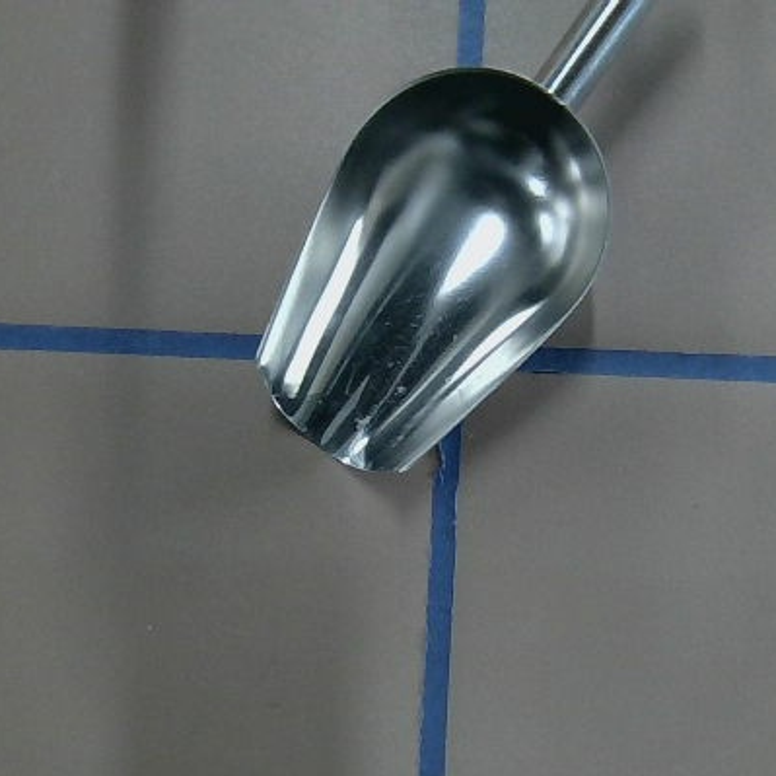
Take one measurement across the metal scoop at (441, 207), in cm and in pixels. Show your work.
Actual size ≈ 9.9 cm
Edge pixels: (341, 160), (594, 280)
Apparent size = √((594 − 341)² + (280 − 160)²) = 280 px
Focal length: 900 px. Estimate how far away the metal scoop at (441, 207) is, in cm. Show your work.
Distance = focal length × actual size / apparent size = 900 × 9.9 / 280 = 31.8 cm
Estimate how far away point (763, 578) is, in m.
0.345
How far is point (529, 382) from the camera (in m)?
0.349
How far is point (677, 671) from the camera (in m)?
0.345
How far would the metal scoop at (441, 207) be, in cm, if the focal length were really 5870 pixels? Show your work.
Distance = focal length × actual size / apparent size = 5870 × 9.9 / 280 = 207.5 cm
